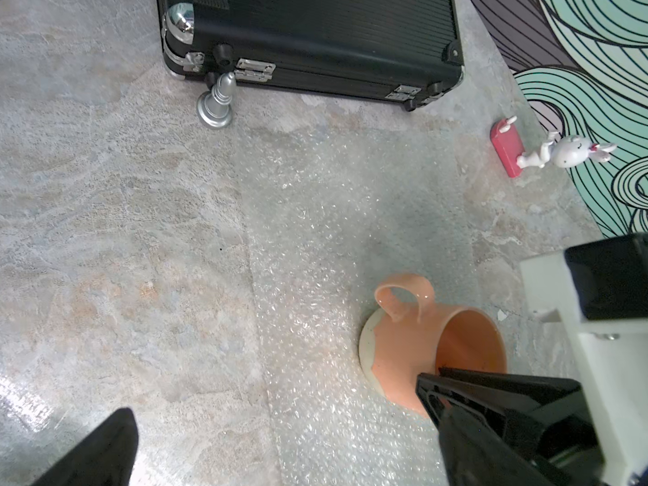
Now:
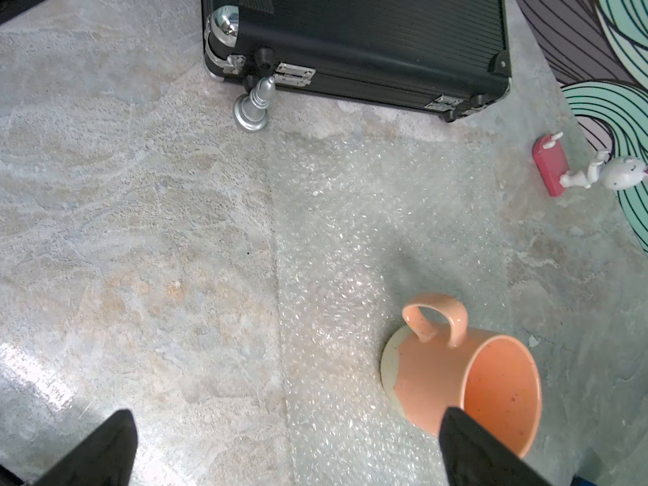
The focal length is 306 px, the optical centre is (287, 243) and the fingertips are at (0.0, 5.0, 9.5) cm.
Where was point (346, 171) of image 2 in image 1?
[313, 163]
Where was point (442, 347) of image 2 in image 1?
[413, 324]
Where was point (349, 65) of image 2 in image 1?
[308, 59]
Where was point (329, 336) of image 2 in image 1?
[307, 325]
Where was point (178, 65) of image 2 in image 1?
[138, 65]
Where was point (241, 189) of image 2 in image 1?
[210, 186]
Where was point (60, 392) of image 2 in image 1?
[34, 403]
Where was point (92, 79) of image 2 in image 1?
[48, 82]
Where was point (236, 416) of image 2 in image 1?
[219, 411]
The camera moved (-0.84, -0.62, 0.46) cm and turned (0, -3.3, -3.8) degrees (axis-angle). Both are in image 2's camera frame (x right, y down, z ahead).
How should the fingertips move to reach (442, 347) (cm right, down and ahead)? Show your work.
Match in image 1: (413, 324)
Lens distortion: small
With the camera's turn undone = (413, 324) rotated by (0, 3.3, 3.8) degrees = (428, 335)
Parallax in x = 428 − 442 = -14 px
Pixels from centre = 428 − 287 = 141 px
Depth = (focal length × move right − pixels from centre × move ahead) ÷ parallax = (306 × (-0.84) − 141 × 0.46) ÷ (-14) = (-257.04 − 64.86) ÷ (-14) = -321.9 ÷ (-14) = 23.0 cm
Right of the camera ≈ 11.7 cm
Down from the camera ≈ 7.3 cm
From the fingertips = (right, down, depth) − fingertips = (11.7, 7.3, 23.0) − (0.0, 5.0, 9.5) = (11.7, 2.3, 13.5) cm
Between the fingers? no
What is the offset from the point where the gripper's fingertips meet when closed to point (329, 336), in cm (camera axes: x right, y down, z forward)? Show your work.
Match in image 1: (307, 325)
Lens distortion: small
With the camera's turn undone = (307, 325) rotated by (0, 3.3, 3.8) degrees = (319, 327)
Parallax in x = 319 − 329 = -10 px
Pixels from centre = 319 − 287 = 32 px
Depth = (focal length × move right − pixels from centre × move ahead) ÷ parallax = (306 × (-0.84) − 32 × 0.46) ÷ (-10) = (-257.04 − 14.72) ÷ (-10) = -271.76 ÷ (-10) = 27.2 cm
Right of the camera ≈ 3.8 cm
Down from the camera ≈ 7.8 cm
From the fingertips = (right, down, depth) − fingertips = (3.8, 7.8, 27.2) − (0.0, 5.0, 9.5) = (3.8, 2.8, 17.7) cm
Between the fingers? no
